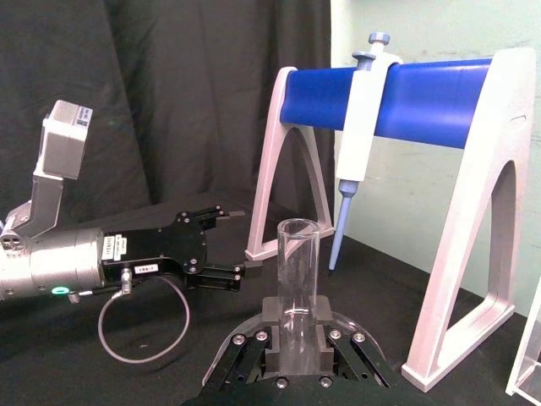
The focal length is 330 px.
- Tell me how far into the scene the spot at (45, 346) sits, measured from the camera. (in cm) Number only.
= 36.4
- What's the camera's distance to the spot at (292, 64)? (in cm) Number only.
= 78.5
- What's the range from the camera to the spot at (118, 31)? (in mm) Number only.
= 623
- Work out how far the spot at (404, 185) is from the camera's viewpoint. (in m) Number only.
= 0.805
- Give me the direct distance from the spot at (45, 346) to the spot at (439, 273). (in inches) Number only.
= 16.2
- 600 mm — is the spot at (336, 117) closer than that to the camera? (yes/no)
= Yes
